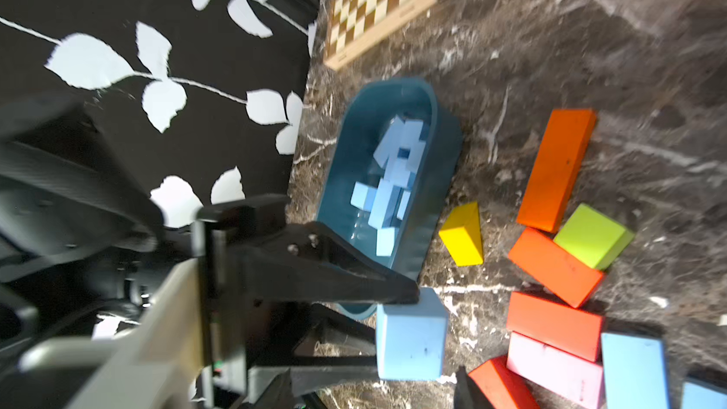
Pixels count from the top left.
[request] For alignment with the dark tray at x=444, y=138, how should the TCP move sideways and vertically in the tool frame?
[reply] 6.9 centimetres right / 2.5 centimetres up
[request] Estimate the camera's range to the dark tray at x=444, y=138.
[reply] About 28.0 centimetres
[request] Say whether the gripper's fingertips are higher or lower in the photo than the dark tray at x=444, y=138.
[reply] Lower
